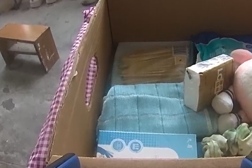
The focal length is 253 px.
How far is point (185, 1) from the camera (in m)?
0.350
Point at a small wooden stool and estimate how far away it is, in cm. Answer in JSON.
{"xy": [24, 32], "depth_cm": 96.6}
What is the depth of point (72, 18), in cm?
134.2
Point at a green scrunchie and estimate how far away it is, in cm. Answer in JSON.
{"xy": [234, 143], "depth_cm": 25.8}
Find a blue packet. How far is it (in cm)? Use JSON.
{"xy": [146, 145], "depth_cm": 25.9}
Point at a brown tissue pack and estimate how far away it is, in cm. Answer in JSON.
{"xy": [207, 85], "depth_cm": 28.1}
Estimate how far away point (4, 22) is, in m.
1.364
